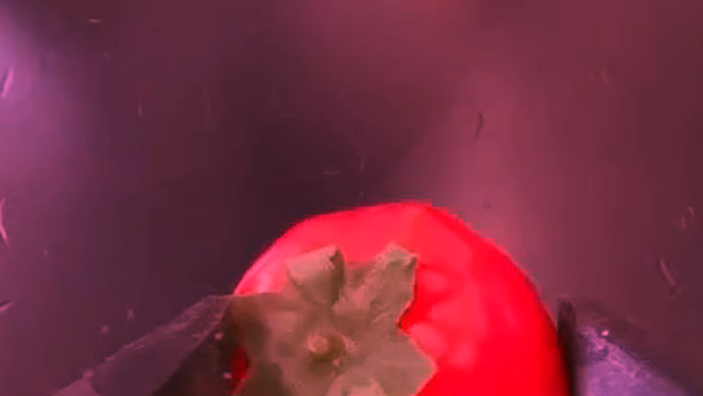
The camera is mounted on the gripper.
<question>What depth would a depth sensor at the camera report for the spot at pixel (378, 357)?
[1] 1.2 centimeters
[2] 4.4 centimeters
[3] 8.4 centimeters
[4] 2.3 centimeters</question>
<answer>[3] 8.4 centimeters</answer>
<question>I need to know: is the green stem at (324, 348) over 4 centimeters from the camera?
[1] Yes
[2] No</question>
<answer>[1] Yes</answer>
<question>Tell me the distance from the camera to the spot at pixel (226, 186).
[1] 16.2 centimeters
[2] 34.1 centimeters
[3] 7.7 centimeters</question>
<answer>[1] 16.2 centimeters</answer>
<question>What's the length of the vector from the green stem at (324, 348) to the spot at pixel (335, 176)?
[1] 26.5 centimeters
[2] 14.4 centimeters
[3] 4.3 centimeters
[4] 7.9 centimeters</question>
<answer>[4] 7.9 centimeters</answer>
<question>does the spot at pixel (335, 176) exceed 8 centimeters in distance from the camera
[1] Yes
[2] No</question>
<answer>[1] Yes</answer>
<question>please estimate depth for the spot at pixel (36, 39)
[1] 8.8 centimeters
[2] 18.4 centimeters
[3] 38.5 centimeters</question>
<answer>[2] 18.4 centimeters</answer>
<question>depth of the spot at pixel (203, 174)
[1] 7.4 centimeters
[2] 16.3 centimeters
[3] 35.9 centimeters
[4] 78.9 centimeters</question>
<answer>[2] 16.3 centimeters</answer>
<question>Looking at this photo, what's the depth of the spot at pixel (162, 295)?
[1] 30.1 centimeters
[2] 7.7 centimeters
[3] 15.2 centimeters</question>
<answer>[3] 15.2 centimeters</answer>
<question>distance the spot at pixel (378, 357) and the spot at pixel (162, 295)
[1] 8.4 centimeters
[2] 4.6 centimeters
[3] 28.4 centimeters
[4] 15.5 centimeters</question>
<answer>[1] 8.4 centimeters</answer>
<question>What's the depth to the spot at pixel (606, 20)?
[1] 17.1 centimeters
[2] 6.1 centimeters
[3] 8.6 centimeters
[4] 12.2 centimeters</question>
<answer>[1] 17.1 centimeters</answer>
